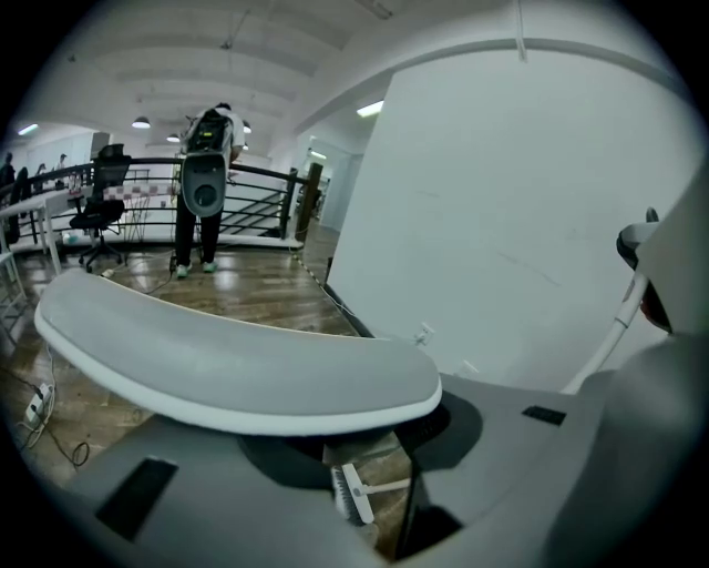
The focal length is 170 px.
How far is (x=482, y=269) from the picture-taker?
58.5 centimetres

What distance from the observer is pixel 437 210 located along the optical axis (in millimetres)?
730

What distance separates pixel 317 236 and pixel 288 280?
1.985m

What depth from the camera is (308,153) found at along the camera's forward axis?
1.821 m

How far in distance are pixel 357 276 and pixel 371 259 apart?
185 mm

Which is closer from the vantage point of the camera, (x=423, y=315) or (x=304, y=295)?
(x=423, y=315)

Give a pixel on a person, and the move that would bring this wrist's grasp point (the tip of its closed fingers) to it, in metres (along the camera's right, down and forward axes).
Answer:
(212,235), offset (-1.169, -0.434, 0.983)

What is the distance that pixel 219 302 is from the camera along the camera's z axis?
989 millimetres

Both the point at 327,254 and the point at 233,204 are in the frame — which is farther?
the point at 327,254

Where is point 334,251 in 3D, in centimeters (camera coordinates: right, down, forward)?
(-34.8, -52.3, 275.5)

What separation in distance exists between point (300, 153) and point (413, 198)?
3940 mm

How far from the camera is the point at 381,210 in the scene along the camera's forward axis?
1010mm

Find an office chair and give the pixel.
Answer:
[101,205]

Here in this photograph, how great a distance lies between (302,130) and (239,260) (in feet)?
9.602

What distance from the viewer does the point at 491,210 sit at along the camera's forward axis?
53.8 cm

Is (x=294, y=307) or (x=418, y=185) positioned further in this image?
(x=294, y=307)

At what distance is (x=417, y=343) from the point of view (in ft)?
2.687

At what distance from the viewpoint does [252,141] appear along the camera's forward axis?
4.173 meters

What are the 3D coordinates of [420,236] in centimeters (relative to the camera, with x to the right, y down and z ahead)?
(33.6, -23.5, 81.0)
